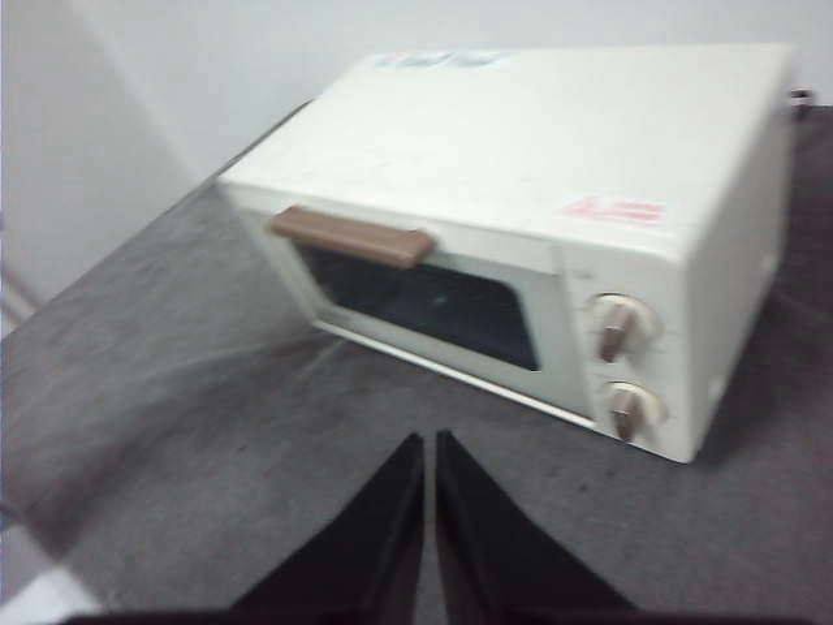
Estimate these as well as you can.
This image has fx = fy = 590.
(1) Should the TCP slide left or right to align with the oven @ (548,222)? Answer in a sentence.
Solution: The side of the gripper that the oven @ (548,222) is on is the right.
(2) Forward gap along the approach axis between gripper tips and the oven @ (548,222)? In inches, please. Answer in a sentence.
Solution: Only counting the approach direction, the oven @ (548,222) is forward of the fingertip plane by 7.8 inches.
